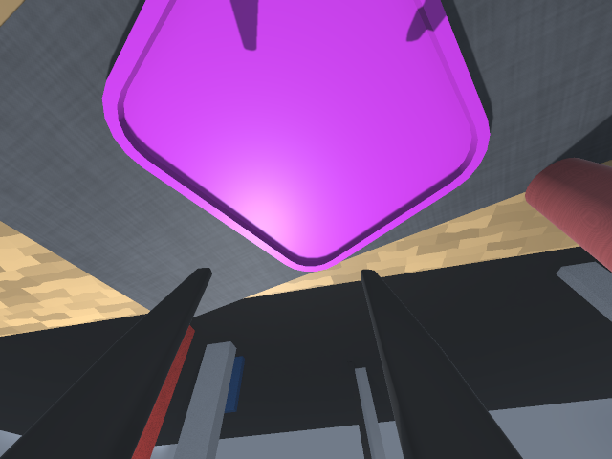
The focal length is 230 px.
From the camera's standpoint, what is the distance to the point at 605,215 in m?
0.15

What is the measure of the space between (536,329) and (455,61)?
8.982 ft

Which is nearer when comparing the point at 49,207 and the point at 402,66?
the point at 402,66

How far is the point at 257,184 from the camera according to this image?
186 millimetres

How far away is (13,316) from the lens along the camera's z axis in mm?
285

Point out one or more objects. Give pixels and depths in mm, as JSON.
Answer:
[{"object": "tray", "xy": [299, 116], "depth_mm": 157}]

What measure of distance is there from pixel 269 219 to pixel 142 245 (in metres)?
0.13

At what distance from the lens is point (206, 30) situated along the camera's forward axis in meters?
0.13

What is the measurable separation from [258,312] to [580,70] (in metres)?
1.70

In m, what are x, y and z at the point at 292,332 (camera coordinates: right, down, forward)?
(-0.108, 0.797, 1.800)

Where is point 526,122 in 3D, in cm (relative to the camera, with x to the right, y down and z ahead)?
(16.0, -7.8, 16.9)

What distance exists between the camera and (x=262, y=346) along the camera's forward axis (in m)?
1.92

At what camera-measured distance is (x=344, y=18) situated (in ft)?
0.42

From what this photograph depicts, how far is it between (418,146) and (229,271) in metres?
0.21

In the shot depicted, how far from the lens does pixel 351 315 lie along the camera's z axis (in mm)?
1689

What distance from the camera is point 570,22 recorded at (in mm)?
135

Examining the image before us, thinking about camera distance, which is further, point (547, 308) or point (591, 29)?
point (547, 308)

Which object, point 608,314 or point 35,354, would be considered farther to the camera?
point 35,354
